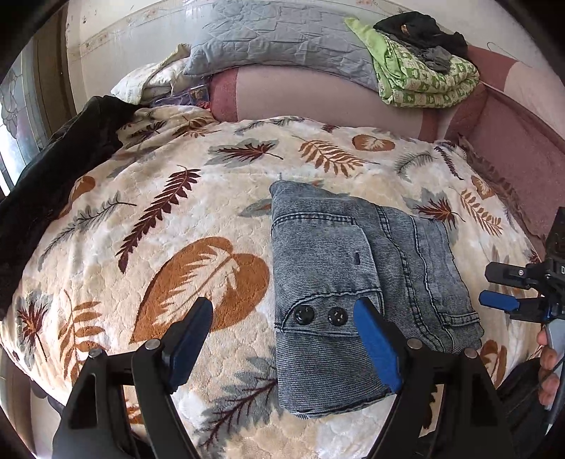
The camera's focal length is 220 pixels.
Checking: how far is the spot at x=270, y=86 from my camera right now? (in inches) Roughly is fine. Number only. 20
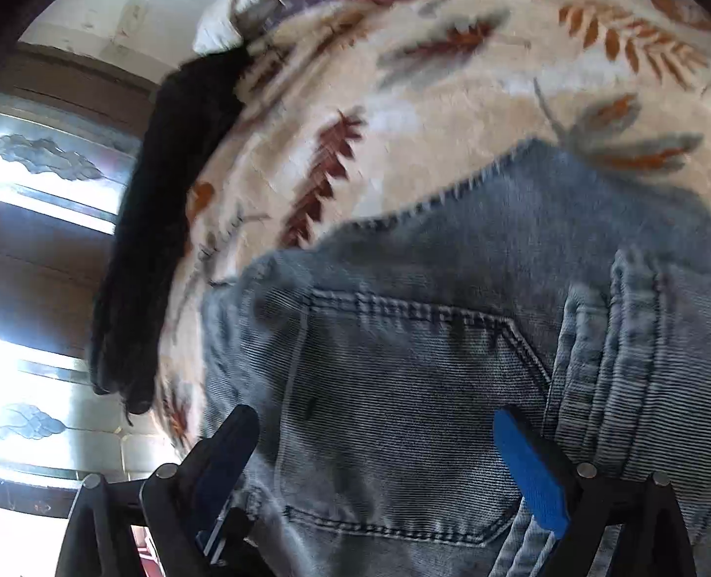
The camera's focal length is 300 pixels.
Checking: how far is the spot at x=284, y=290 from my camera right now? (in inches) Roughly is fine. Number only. 6
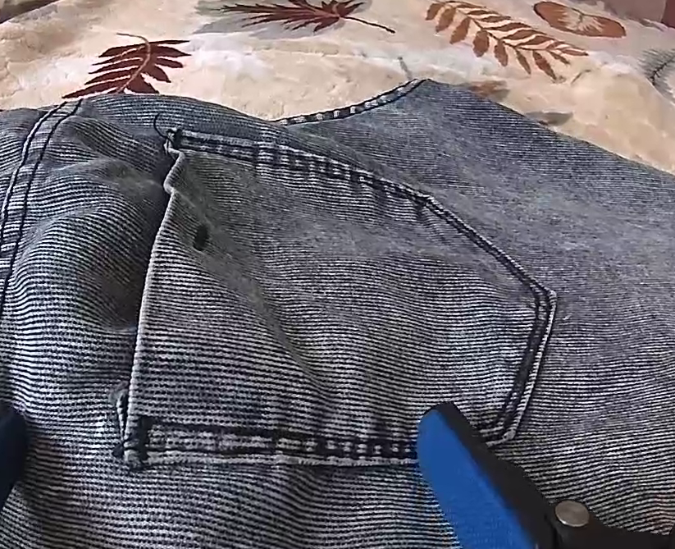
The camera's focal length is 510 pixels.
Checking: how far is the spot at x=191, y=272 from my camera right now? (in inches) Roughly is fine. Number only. 4
